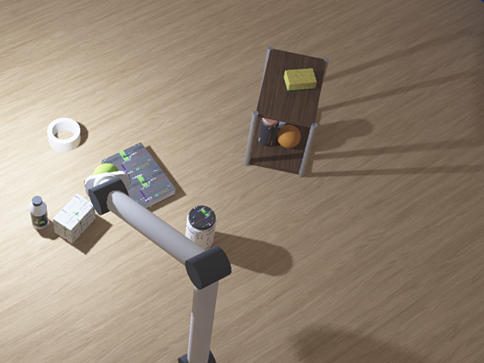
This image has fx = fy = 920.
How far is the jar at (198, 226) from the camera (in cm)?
272.7
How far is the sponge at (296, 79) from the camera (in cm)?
290.8
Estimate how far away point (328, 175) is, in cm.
304.9
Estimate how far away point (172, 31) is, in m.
3.35
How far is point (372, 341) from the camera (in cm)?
271.9
